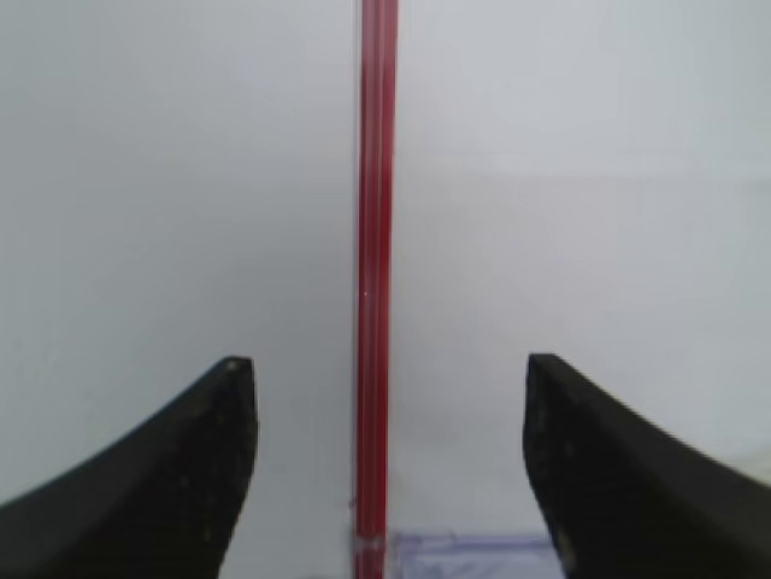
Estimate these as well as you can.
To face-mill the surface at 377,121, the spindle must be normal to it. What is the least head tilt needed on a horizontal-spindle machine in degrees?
89 degrees
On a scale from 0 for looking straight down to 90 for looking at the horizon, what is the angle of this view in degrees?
18 degrees
